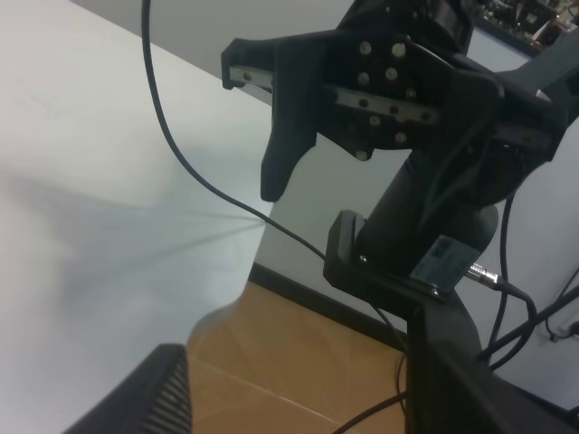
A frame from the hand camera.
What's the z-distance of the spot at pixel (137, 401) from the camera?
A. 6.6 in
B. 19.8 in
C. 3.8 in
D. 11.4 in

C

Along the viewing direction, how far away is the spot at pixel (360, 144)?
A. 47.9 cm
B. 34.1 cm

A

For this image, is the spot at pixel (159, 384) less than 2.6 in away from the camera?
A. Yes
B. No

B

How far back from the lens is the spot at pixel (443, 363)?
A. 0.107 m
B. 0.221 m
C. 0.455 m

A

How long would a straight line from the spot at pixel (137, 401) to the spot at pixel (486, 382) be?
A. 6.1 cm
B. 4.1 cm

A

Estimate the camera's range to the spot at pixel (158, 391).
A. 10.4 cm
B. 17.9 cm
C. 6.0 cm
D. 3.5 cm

A

